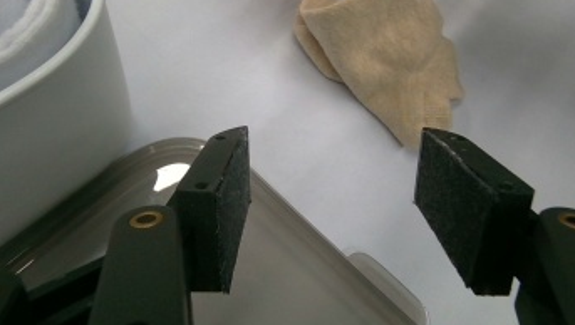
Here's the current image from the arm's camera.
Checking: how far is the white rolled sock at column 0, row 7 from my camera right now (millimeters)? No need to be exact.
About 81 millimeters
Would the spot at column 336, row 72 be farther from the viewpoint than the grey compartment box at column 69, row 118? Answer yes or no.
Yes
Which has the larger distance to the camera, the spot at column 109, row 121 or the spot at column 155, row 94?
The spot at column 155, row 94
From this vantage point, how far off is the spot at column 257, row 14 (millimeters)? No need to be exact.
About 200 millimeters
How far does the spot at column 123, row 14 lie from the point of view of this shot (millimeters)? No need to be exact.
About 183 millimeters
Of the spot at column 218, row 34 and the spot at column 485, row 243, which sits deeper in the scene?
The spot at column 218, row 34
